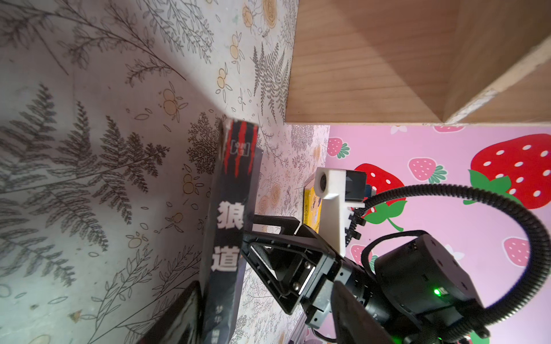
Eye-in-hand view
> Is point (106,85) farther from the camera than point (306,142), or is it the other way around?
Point (306,142)
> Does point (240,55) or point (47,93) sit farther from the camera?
Point (240,55)
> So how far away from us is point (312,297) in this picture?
0.17 m
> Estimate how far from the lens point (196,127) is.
0.16 m
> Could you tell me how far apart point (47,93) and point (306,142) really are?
0.39 m
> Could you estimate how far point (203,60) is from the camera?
0.16 m
